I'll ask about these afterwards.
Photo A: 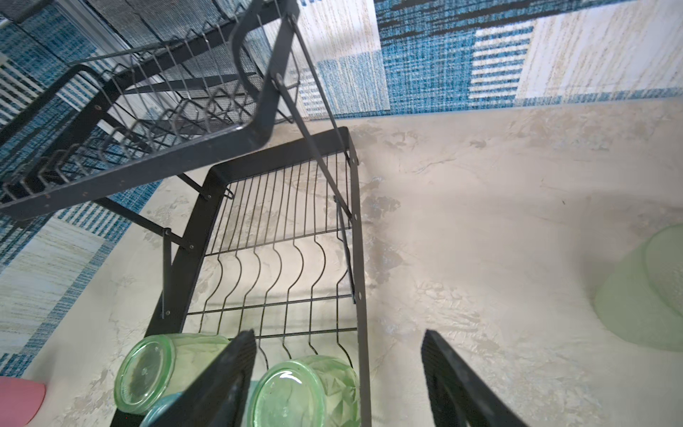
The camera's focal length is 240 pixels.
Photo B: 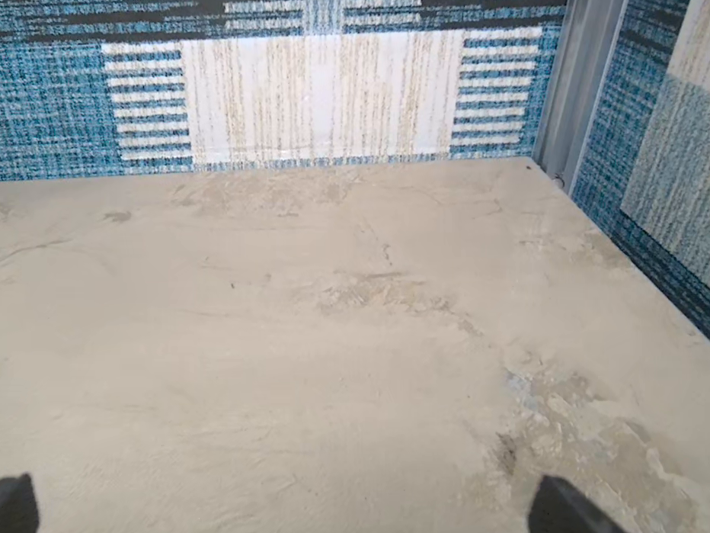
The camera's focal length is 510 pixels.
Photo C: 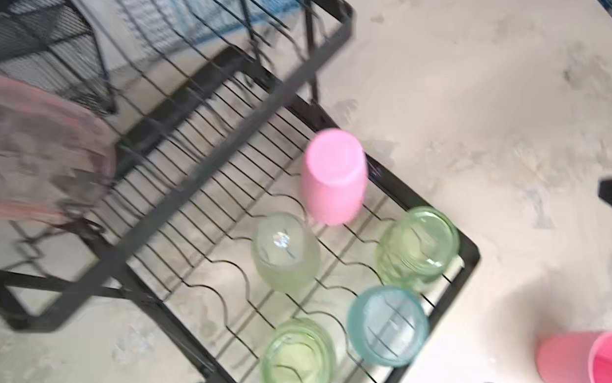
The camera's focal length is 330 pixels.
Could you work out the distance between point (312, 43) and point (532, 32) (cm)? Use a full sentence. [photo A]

The distance of point (312, 43) from point (532, 32) is about 33.6 cm.

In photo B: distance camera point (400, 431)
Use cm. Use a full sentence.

Point (400, 431) has a depth from the camera of 26.4 cm.

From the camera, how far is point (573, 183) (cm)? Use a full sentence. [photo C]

The distance between the camera and point (573, 183) comes out to 43.4 cm.

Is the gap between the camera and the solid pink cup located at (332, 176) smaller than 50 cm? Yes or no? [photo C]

yes

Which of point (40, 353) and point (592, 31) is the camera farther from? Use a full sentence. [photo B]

Out of point (40, 353) and point (592, 31), the one further from the camera is point (592, 31).

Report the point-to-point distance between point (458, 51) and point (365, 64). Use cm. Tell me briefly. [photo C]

Straight-line distance, point (458, 51) to point (365, 64): 15.2 cm.

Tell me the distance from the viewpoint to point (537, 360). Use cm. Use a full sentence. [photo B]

The camera sees point (537, 360) at a depth of 30.9 cm.

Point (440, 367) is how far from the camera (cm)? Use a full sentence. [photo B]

The z-distance from the camera to point (440, 367) is 29.8 cm.

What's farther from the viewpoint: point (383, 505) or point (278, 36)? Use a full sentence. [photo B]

Ranking point (383, 505) and point (278, 36) by depth, the farther comes out as point (278, 36).

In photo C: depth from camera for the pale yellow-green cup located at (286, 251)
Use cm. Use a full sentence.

The pale yellow-green cup located at (286, 251) sits 31.0 cm from the camera.

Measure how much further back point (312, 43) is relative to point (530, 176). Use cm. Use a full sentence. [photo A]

From the viewpoint, point (312, 43) is farther than point (530, 176) by approximately 11.8 cm.

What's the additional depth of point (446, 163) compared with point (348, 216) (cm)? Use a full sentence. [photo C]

Along the depth axis, point (446, 163) lies beyond point (348, 216) by 6.7 cm.

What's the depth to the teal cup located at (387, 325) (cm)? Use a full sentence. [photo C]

The teal cup located at (387, 325) appears at a camera distance of 26.6 cm.

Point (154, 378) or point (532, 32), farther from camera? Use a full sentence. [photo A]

Of point (154, 378) and point (532, 32), the camera is farther from point (532, 32).

